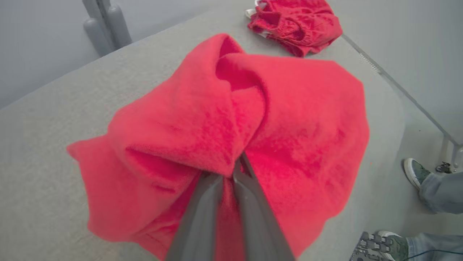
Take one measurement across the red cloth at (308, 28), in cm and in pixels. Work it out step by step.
True size ~ 18.5 cm
Endpoints: (249, 28), (341, 28)
Size in pixels = 341 - 249 = 92 px
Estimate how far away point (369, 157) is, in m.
0.32
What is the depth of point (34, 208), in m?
0.18
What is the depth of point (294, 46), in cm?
33.5
